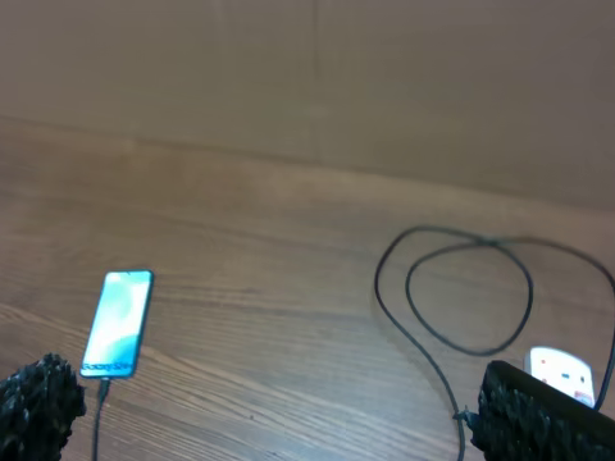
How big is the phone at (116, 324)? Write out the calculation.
Actual size ≈ 15.8 cm
Endpoints: (106, 377), (128, 270)
Size in the image = √((128 − 106)² + (377 − 270)²) = 109 px
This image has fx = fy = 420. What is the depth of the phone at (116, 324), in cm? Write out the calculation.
Depth = focal length × actual size ÷ size in the image = 420 × 15.8 ÷ 109 = 60.9 cm
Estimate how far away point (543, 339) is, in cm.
50.6
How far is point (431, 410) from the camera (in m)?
0.482
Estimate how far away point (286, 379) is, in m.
0.525
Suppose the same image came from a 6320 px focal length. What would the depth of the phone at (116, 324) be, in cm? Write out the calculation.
Depth = focal length × actual size ÷ size in the image = 6320 × 15.8 ÷ 109 = 916.1 cm
